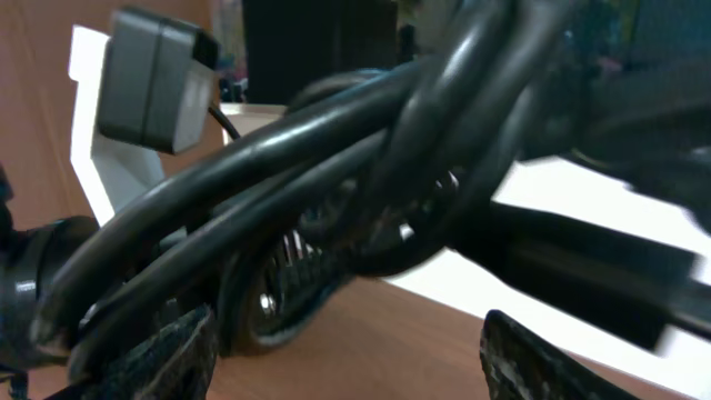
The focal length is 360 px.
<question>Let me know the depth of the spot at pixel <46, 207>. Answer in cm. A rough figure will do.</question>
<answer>Somewhere near 80 centimeters.</answer>
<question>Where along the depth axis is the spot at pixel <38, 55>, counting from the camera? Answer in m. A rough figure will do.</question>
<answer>0.72 meters.</answer>
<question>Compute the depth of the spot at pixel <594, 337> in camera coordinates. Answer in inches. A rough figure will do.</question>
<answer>Somewhere near 23 inches.</answer>
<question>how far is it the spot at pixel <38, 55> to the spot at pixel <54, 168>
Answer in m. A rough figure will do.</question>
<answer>I'd say 0.23 meters.</answer>
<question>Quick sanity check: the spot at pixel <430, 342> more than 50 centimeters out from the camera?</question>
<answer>Yep</answer>
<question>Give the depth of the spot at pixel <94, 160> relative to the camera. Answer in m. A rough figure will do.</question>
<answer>That's 0.12 meters.</answer>
